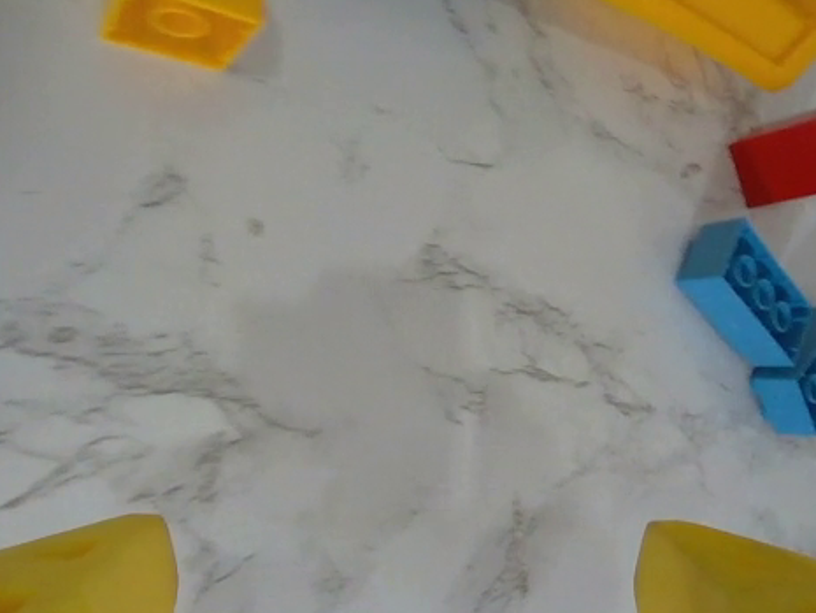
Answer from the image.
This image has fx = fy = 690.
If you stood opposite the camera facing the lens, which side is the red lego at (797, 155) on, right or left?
left
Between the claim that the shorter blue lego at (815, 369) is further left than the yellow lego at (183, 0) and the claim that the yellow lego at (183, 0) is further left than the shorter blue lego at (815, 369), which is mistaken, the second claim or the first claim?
the first claim
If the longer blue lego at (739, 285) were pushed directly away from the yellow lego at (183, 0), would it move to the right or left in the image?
right
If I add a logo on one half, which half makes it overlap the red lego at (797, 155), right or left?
right
